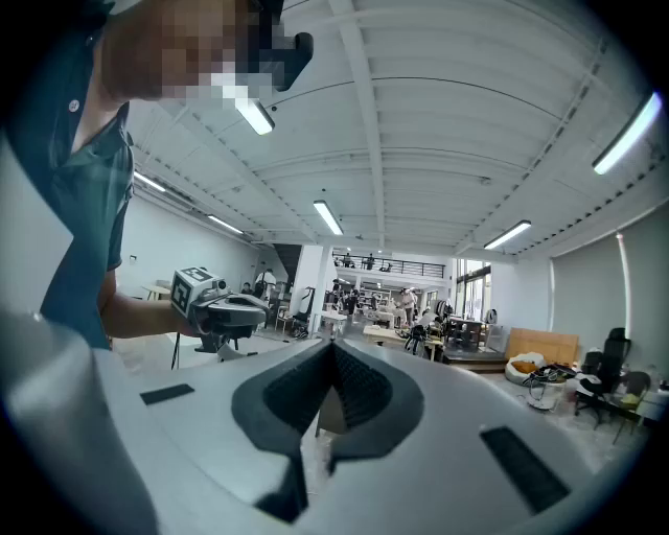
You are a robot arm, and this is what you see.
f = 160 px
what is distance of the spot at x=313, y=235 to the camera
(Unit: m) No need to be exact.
Somewhere near 4.34 m.
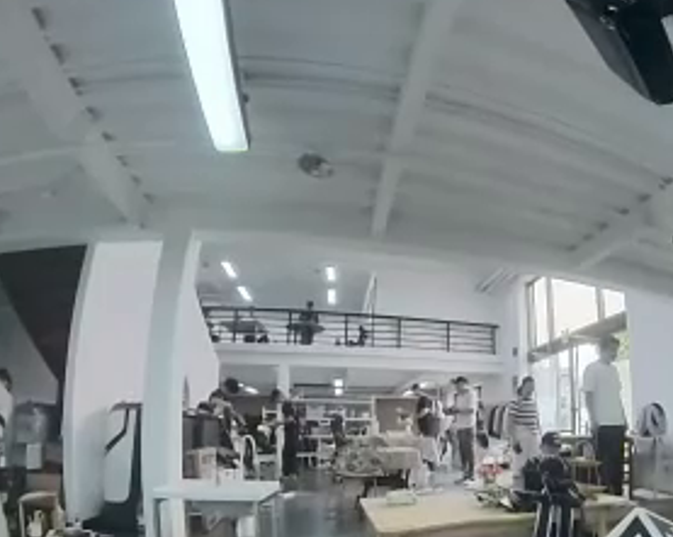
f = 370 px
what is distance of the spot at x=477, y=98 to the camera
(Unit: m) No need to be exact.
Somewhere near 1.94 m.
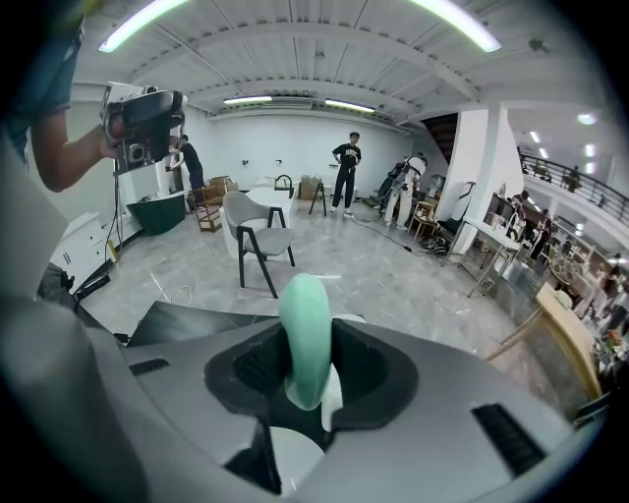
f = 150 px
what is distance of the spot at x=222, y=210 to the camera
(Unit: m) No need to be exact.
Somewhere near 1.32 m.
